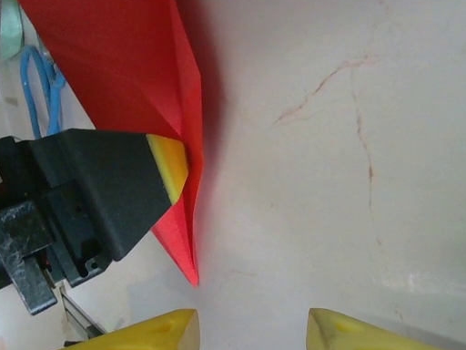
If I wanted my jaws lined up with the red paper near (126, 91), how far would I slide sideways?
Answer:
Looks like 6.3 centimeters to the left.
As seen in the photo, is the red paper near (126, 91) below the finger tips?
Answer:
No.
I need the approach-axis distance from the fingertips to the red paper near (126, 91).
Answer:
11.1 centimeters in the pointing direction.
